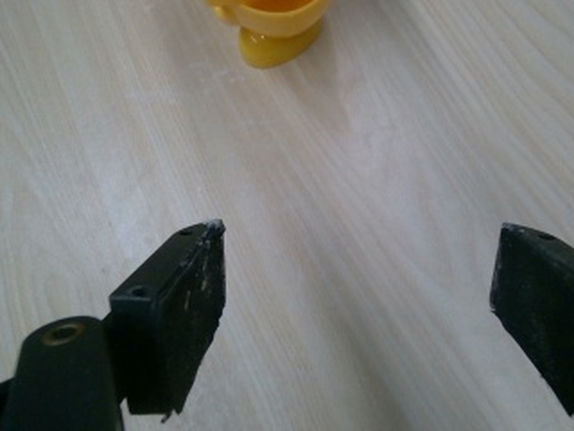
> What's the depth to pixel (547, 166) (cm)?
Approx. 19.2cm.
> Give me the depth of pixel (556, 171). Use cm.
Approx. 19.1cm.
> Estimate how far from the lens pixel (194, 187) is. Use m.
Approx. 0.205m.
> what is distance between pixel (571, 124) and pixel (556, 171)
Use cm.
Approx. 2.9cm.
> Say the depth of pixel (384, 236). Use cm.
Approx. 19.0cm.
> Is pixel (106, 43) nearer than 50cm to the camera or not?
Yes.
